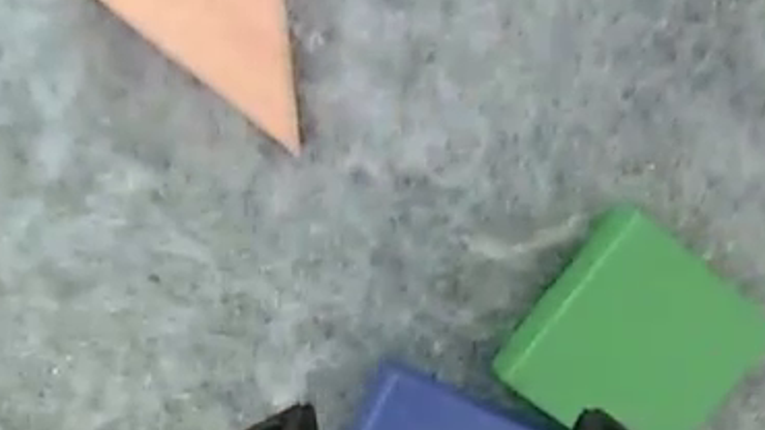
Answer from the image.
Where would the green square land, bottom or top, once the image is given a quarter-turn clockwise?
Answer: bottom
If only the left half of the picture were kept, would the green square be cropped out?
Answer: yes
